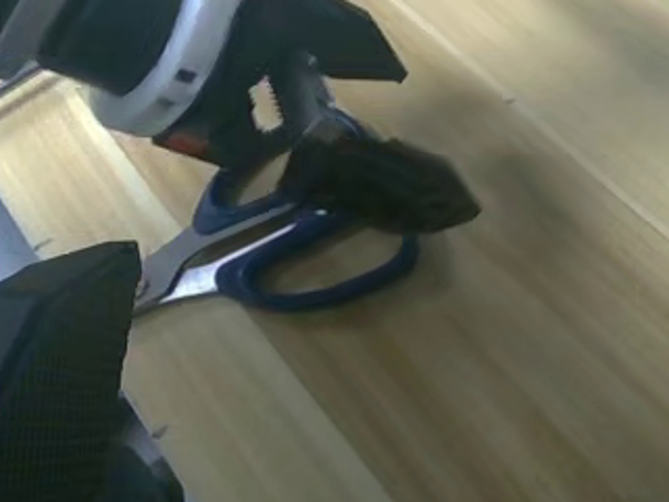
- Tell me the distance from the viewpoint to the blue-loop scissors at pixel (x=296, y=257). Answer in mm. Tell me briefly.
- About 317 millimetres.
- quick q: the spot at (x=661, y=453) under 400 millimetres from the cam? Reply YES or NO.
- YES
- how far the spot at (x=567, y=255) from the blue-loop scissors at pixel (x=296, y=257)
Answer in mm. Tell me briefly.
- Just about 102 millimetres.
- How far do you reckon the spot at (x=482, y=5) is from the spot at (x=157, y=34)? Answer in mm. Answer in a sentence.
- That's roughly 193 millimetres.
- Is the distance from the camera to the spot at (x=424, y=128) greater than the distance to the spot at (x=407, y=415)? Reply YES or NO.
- YES
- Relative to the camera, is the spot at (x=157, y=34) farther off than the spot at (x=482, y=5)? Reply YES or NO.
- NO
